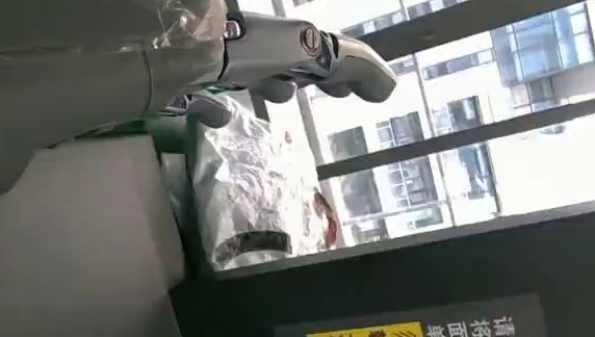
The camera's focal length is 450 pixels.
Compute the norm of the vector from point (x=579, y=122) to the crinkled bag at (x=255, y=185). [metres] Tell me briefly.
Roughly 1.88 m.
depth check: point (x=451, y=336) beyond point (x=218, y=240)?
No
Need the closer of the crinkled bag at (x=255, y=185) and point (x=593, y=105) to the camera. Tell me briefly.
The crinkled bag at (x=255, y=185) is nearer.
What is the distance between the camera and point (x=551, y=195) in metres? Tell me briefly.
Maybe 1.95 m.
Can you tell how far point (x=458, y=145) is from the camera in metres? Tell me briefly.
Estimated at 1.99 m.
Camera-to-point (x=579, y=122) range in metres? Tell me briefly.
Around 1.88 m.
